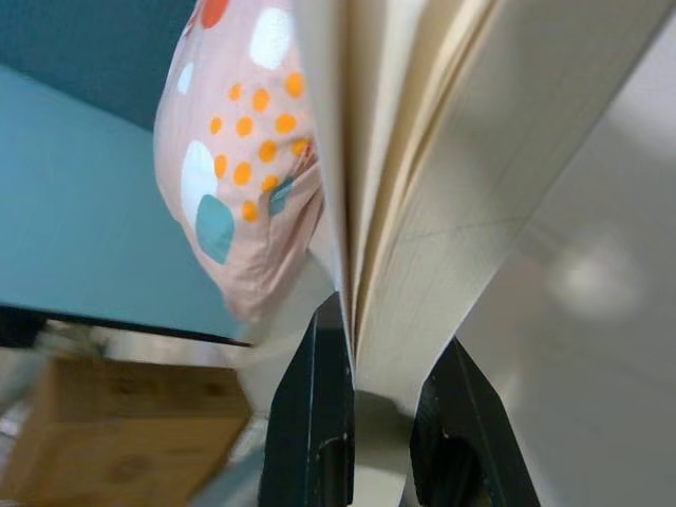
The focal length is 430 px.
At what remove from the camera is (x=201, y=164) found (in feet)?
1.120

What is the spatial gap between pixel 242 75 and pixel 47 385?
76.9 cm

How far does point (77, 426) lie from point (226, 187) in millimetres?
681

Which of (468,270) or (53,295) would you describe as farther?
(53,295)

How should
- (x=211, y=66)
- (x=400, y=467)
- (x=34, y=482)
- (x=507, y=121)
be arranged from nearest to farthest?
(x=507, y=121), (x=400, y=467), (x=211, y=66), (x=34, y=482)

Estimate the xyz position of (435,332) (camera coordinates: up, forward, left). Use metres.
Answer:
(-0.012, 0.066, -0.015)

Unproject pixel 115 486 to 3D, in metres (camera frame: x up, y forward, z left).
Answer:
(-0.463, 0.853, 0.440)

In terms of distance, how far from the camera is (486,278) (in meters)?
0.062

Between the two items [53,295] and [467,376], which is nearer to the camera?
[467,376]

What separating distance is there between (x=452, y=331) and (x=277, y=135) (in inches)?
11.02

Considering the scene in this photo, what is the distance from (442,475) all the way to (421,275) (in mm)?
34

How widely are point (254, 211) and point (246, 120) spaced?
69mm

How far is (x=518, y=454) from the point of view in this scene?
6.4 centimetres

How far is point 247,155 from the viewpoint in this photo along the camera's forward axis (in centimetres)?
32.5

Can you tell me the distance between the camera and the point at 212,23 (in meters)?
0.342

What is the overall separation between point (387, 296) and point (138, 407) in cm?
91.0

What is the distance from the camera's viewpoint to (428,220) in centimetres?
5.7

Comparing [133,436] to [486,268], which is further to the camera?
[133,436]

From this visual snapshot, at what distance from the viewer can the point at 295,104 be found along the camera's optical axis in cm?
31.3

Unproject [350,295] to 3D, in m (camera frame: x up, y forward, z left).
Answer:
(-0.006, 0.063, -0.002)

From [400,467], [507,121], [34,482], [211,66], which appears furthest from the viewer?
[34,482]

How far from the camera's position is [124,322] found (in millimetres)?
929

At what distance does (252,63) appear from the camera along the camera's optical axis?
306mm
